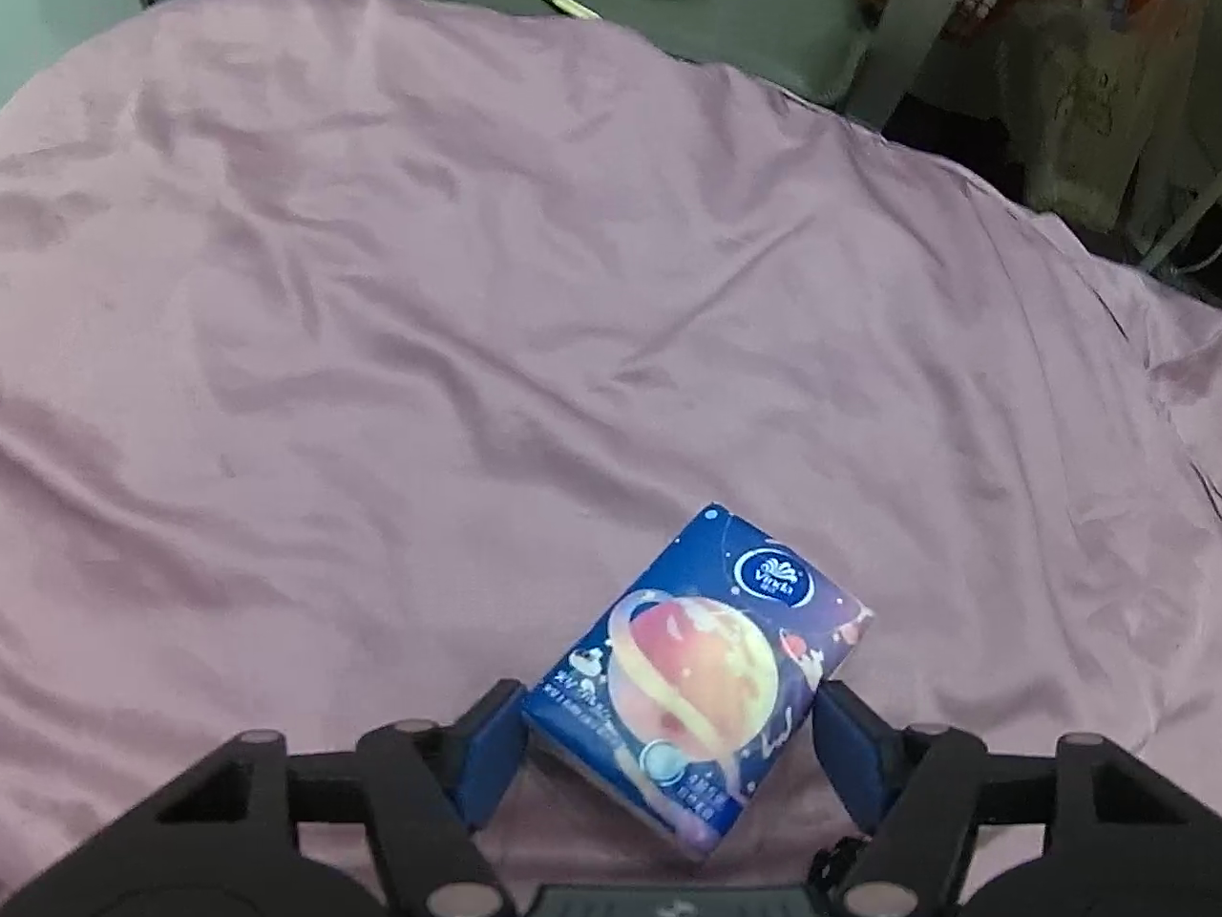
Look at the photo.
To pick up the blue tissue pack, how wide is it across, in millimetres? The blue tissue pack has a width of 47mm.
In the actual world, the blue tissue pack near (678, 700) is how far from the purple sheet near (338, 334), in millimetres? The distance separating the blue tissue pack near (678, 700) and the purple sheet near (338, 334) is roughly 156mm.
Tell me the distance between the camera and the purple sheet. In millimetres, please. In this image, the depth of the purple sheet is roughly 202mm.
